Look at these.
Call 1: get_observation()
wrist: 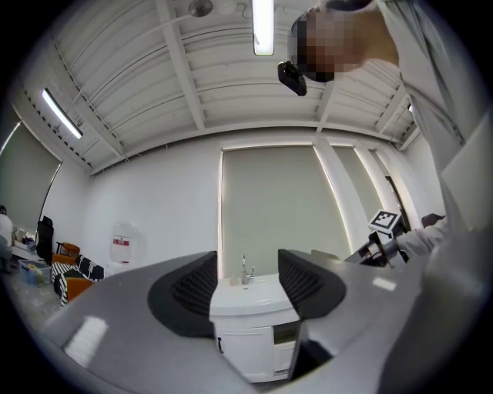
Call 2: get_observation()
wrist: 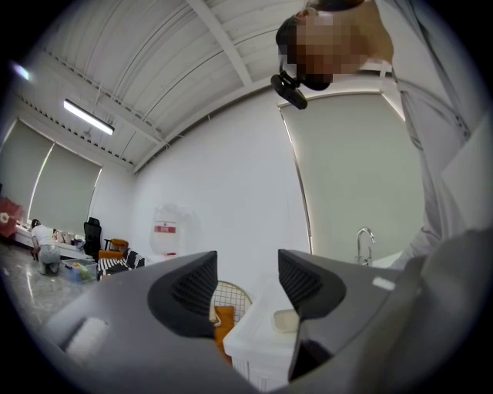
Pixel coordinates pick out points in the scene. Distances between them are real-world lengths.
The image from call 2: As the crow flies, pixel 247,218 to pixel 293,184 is forty-one centimetres.
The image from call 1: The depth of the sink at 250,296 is sixty-two centimetres.
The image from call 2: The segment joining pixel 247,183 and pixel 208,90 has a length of one hundred fifty-six centimetres.
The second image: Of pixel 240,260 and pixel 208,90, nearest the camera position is pixel 240,260.
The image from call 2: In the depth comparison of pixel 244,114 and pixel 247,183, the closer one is pixel 247,183.
